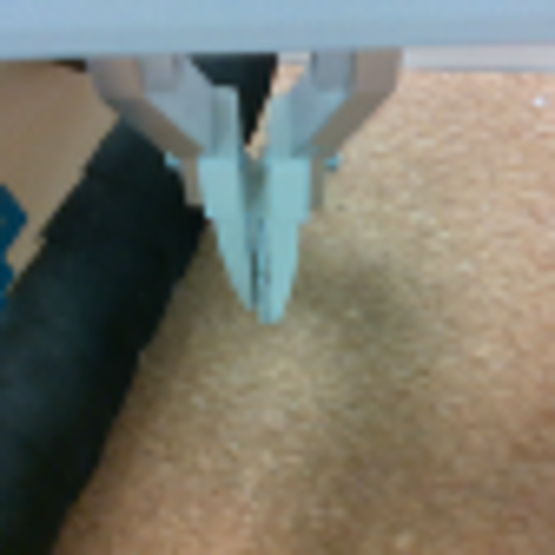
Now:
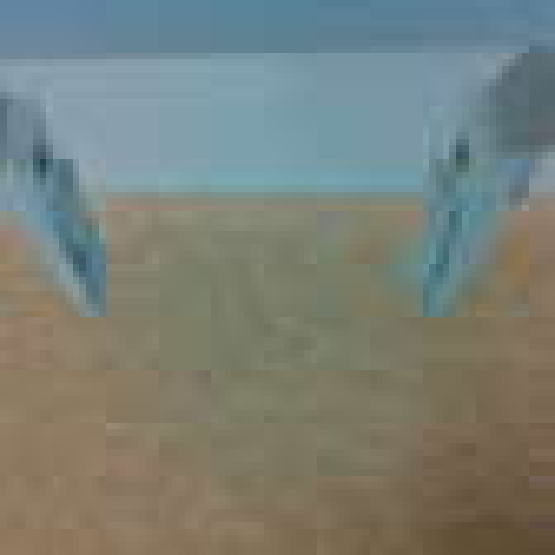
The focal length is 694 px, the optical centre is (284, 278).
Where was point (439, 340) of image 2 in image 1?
out of view
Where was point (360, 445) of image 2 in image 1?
out of view
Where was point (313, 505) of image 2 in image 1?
out of view
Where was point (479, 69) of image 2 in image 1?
out of view
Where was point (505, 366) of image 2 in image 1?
out of view
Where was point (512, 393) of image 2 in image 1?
out of view
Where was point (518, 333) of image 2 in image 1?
out of view
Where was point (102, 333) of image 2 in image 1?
out of view
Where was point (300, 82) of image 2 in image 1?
out of view
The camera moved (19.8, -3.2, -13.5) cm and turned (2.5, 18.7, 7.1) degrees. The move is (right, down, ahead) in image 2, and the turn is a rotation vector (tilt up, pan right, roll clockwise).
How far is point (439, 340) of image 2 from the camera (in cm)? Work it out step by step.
Match in image 1: out of view, so can't triangulate
Estimated depth ≈ 45.7 cm
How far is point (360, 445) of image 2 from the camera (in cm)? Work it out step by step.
Match in image 1: out of view, so can't triangulate
Estimated depth ≈ 41.3 cm
